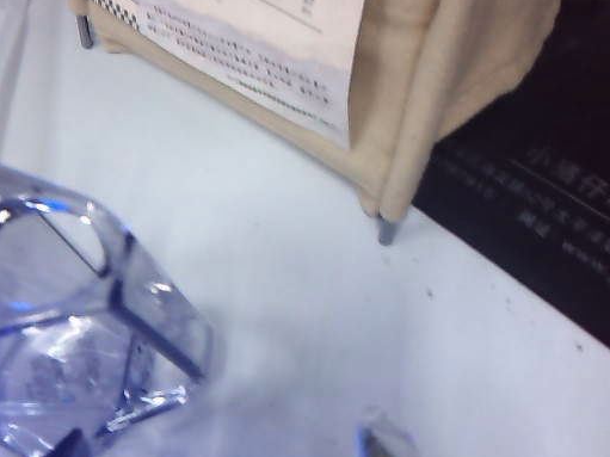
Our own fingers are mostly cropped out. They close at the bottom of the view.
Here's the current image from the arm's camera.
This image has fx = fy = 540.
the calendar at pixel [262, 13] up/down from approach axis (gripper frame):
Up: 5 centimetres
TCP approach offset of the calendar:
12 centimetres
